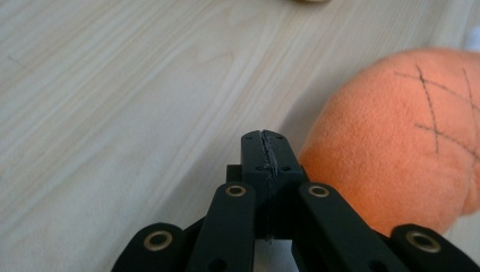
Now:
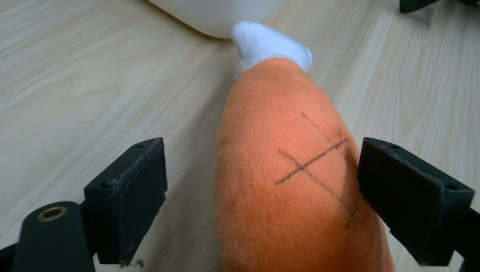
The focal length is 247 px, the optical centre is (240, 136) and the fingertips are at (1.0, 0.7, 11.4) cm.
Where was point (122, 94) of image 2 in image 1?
[237, 59]
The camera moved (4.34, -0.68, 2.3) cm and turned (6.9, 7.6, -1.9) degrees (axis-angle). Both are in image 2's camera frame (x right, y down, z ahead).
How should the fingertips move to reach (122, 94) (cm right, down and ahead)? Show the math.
In image 1: (237, 59)
Lens distortion: small
Without the rotation = (237, 59) rotated by (-6.9, -7.6, 1.9) degrees = (207, 89)
Parallax in x = 207 - 122 = 85 px
Pixels from centre = 207 - 240 = -33 px
Depth = (focal length * move right - pixels from centre * move ahead) / parallax = (247 * 4.34 - (-33) * 2.3) / 85 = (1071.98 - (-75.9)) / 85 = 1147.88 / 85 = 13.5 cm
Right of the camera = (x - centre x) * depth / focal length = (122 - 240) * 13.5 / 247 = -6.4 cm
Down from the camera = (y - centre y) * depth / focal length = (94 - 136) * 13.5 / 247 = -2.3 cm
From the fingertips = (right, down, depth) - fingertips = (-6.4, -2.3, 13.5) - (1.0, 0.7, 11.4) = (-7.4, -3.0, 2.1) cm
Between the fingers? no
